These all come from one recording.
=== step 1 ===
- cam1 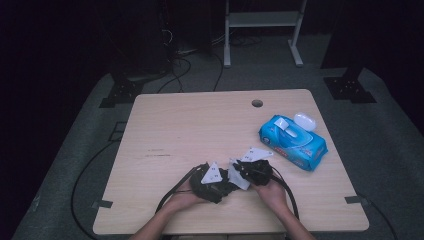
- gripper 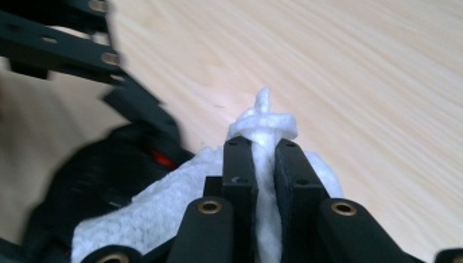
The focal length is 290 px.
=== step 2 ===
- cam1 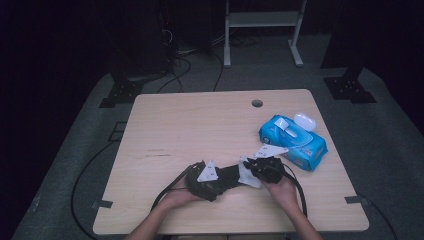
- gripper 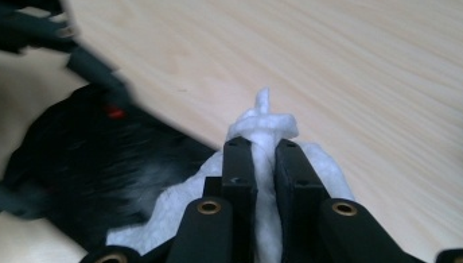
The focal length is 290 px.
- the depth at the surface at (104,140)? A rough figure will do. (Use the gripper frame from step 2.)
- 14 centimeters
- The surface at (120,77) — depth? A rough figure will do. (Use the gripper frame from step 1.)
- 13 centimeters
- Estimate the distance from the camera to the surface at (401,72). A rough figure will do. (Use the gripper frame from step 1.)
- 23 centimeters
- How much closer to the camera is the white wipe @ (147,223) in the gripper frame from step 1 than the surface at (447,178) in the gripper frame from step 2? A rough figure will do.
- 9 centimeters
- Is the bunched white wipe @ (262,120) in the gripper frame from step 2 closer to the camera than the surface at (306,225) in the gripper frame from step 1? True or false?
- false
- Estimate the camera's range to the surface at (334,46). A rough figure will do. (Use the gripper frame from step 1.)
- 24 centimeters
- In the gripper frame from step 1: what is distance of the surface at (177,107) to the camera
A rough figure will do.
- 18 centimeters
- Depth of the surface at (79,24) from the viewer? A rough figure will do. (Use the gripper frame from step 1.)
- 12 centimeters
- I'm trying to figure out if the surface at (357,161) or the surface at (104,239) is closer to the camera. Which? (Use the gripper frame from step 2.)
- the surface at (104,239)
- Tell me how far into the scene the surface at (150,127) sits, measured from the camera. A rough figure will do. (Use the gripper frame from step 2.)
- 15 centimeters
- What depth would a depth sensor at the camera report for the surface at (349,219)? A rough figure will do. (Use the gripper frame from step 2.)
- 6 centimeters
